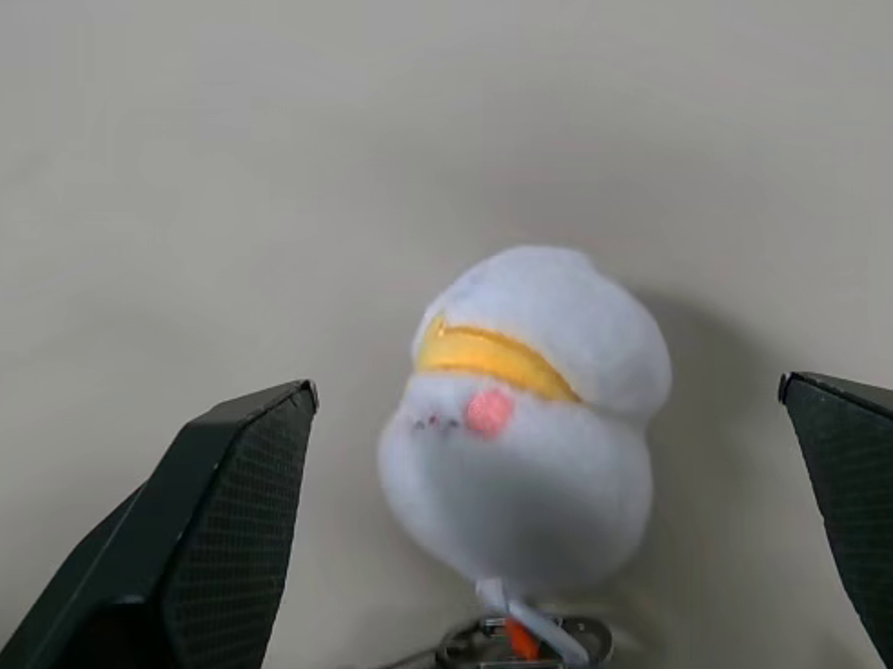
- The small white plush charm at pixel (512,452): how wide? Answer in a sentence.
- That'd be about 5.4cm.
